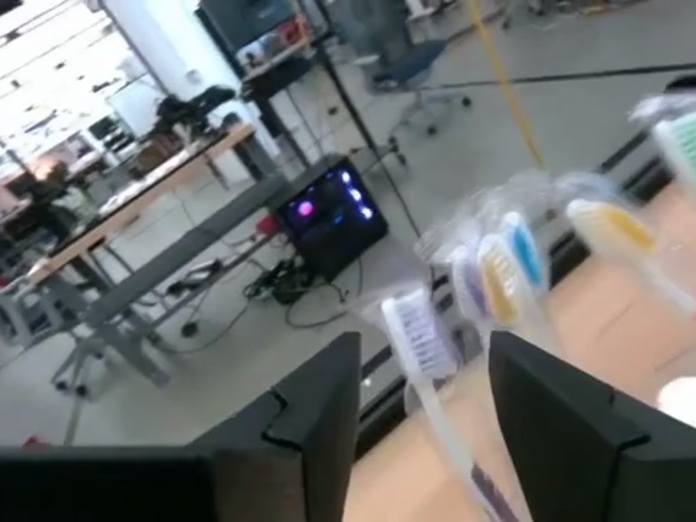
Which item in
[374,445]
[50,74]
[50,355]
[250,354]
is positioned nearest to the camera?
[374,445]

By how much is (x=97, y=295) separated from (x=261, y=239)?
0.966 m

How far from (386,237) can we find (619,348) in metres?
2.221

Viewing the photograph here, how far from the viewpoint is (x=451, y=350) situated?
0.155 metres

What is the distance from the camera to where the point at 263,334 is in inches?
94.71

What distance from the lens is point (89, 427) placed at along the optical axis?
2613mm

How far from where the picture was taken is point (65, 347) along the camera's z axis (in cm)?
386.5

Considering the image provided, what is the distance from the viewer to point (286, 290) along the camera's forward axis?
2.587 m

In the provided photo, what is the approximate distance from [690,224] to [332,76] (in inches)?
119.59

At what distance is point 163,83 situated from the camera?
3560 mm

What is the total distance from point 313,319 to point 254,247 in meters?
0.686

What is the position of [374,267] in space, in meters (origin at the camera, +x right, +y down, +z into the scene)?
(0.137, 0.033, 2.321)

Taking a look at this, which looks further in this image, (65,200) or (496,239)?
(65,200)

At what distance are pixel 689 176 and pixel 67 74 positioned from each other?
4222 mm

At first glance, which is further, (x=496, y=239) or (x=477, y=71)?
(x=477, y=71)

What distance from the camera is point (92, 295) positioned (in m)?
2.701

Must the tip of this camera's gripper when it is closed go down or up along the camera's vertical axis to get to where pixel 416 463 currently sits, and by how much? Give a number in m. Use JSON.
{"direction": "down", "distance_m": 0.117}

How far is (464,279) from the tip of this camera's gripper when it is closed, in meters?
0.056

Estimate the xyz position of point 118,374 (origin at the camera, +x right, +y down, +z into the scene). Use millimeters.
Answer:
(-1405, 701, 2964)

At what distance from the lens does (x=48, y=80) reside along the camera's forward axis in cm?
352.2

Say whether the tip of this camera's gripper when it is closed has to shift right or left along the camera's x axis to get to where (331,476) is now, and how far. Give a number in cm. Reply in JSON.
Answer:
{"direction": "left", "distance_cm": 2.0}

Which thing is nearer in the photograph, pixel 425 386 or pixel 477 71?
pixel 425 386

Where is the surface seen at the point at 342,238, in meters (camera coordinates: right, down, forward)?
(-0.021, -0.117, 2.477)

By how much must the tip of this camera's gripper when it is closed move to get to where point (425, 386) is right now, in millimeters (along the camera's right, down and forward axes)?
(9, 22, 47)

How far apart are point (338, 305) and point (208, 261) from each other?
0.979 meters

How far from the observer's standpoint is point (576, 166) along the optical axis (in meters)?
2.075

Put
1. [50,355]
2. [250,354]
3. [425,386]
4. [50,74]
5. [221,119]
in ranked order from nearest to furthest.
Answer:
[425,386] < [250,354] < [221,119] < [50,74] < [50,355]
